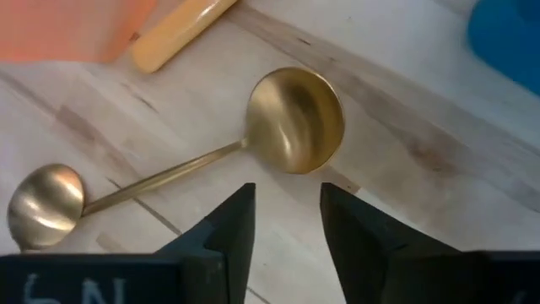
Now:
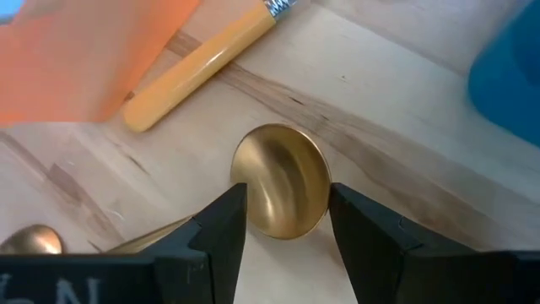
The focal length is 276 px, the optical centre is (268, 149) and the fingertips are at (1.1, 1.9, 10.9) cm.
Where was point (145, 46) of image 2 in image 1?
out of view
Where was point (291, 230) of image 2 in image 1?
[305, 165]
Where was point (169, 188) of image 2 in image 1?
[181, 128]
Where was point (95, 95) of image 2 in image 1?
[100, 36]
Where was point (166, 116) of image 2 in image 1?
[174, 57]
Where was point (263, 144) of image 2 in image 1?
[283, 87]
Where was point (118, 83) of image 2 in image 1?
[123, 23]
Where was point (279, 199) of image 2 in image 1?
[297, 138]
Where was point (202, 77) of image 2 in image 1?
[210, 17]
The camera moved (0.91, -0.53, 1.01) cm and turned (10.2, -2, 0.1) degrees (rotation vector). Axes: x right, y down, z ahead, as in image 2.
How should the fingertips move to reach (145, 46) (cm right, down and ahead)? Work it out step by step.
Same point in image 1: out of view, so can't triangulate
Depth by eye ≈ 14.6 cm
Right of the camera = (x − centre x) × depth / focal length = (145 − 268) × 14.6 / 276 = -6.5 cm
Down from the camera = (y − centre y) × depth / focal length = (46 − 149) × 14.6 / 276 = -5.4 cm
Offset = (right, down, depth) − fingertips = (-6.5, -5.4, 14.6) − (1.1, 1.9, 10.9) = (-7.6, -7.3, 3.7) cm
Would closing now pinch that exact spot? no
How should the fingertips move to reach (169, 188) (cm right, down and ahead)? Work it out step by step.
Same point in image 1: (181, 128)
Lens distortion: small
Without the rotation = (181, 128) rotated by (-10.2, 2, -0.1) degrees = (191, 177)
Parallax in x = 191 − 169 = 22 px
Pixels from centre = 191 − 268 = -77 px
Depth = (focal length × move right − pixels from centre × move ahead) / parallax = (276 × 0.91 − (-77) × 1.01) / 22 = (251.16 − (-77.77)) / 22 = 328.93 / 22 = 15.0 cm
Right of the camera = (x − centre x) × depth / focal length = (169 − 268) × 15.0 / 276 = -5.4 cm
Down from the camera = (y − centre y) × depth / focal length = (188 − 149) × 15.0 / 276 = 2.1 cm
Offset = (right, down, depth) − fingertips = (-5.4, 2.1, 15.0) − (1.1, 1.9, 10.9) = (-6.5, 0.2, 4.1) cm
Would closing now pinch that exact spot? no
